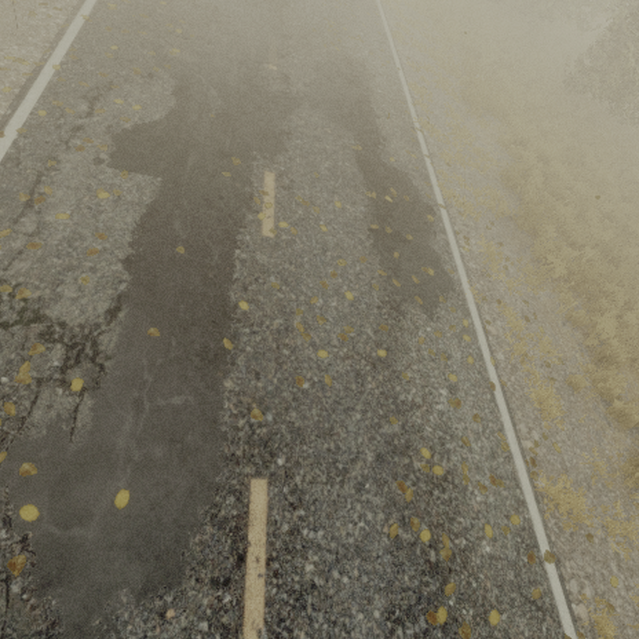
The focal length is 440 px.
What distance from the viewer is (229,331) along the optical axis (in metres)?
5.50

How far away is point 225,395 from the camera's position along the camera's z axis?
503 cm

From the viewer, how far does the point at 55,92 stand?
691cm

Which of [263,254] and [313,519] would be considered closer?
[313,519]

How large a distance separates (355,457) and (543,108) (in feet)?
49.6

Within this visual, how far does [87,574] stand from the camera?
12.5 feet

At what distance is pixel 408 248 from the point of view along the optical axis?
7655 millimetres

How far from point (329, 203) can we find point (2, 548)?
607 cm

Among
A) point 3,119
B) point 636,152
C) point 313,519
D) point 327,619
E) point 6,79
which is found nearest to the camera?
point 327,619

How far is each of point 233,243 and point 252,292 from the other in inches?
34.8

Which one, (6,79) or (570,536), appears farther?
(6,79)

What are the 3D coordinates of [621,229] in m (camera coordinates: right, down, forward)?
(8.18, -2.45, 11.51)

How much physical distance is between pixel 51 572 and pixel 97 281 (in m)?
2.99

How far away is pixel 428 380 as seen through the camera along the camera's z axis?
20.3ft

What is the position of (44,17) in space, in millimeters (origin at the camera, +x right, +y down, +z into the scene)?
(-5040, -5573, 8090)

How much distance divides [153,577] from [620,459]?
6.89 m

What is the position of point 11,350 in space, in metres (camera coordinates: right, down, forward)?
(-3.12, 0.30, 4.62)

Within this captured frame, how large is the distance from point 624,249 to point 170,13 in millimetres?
11522

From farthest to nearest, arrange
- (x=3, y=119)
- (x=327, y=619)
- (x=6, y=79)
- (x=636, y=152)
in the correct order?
(x=636, y=152) > (x=6, y=79) > (x=3, y=119) > (x=327, y=619)

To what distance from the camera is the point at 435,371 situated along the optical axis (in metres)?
6.34

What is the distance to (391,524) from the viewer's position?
192 inches

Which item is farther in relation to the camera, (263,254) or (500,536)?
(263,254)

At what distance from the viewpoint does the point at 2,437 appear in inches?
165
